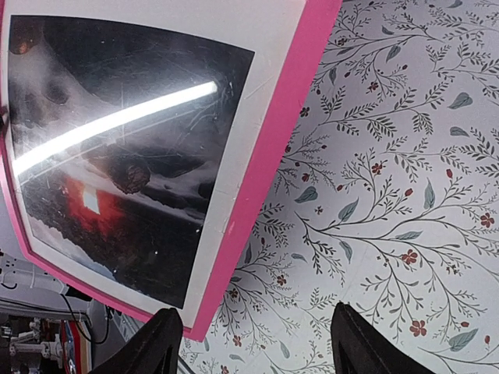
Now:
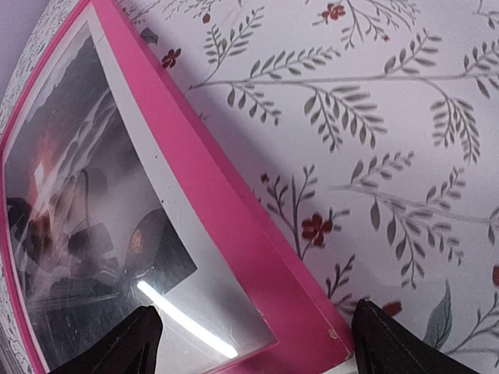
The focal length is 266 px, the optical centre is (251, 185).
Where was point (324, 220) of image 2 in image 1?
[379, 164]
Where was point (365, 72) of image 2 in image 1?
[387, 110]
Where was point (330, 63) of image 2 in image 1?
[374, 109]
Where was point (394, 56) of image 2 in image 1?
[397, 102]
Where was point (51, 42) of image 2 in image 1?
hidden
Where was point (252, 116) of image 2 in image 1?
[348, 133]
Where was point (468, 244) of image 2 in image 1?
[433, 163]
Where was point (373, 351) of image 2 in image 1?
on the gripper
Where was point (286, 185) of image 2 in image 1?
[364, 155]
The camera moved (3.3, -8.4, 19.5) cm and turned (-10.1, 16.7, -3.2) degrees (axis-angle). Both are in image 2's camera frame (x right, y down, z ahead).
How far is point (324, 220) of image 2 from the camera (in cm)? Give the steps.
In image 1: (379, 164)
Lens distortion: too large to triangulate
Estimated depth ≈ 10.8 cm
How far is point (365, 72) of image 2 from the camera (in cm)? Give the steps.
In image 1: (387, 110)
Lens distortion: too large to triangulate
Estimated depth ≈ 10.8 cm
